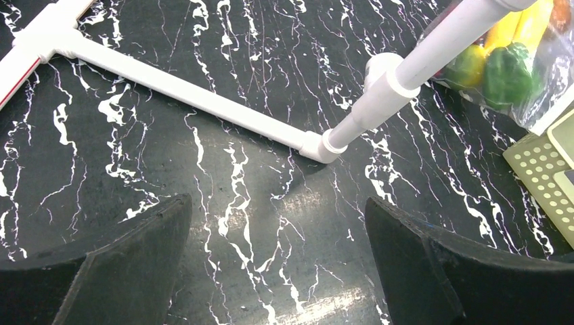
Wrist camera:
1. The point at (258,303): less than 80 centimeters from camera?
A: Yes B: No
A
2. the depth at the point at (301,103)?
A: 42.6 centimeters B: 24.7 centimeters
A
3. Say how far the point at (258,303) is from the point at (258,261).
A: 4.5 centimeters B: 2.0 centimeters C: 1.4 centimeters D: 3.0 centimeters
A
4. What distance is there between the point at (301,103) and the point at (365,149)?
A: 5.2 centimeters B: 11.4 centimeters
B
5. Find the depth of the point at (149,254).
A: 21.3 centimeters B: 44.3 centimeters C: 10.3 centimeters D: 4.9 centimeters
C
